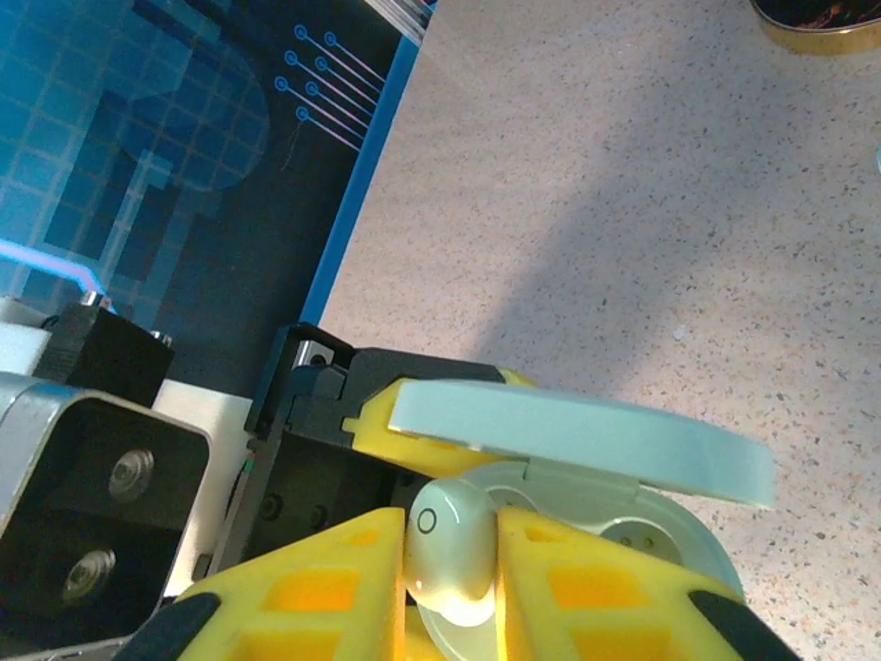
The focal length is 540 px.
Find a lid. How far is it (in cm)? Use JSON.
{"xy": [675, 453], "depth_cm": 6.5}
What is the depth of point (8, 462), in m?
0.083
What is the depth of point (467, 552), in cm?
8.4
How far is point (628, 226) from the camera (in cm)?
41.0
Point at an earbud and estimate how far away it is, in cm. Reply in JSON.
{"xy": [450, 543], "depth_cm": 8.4}
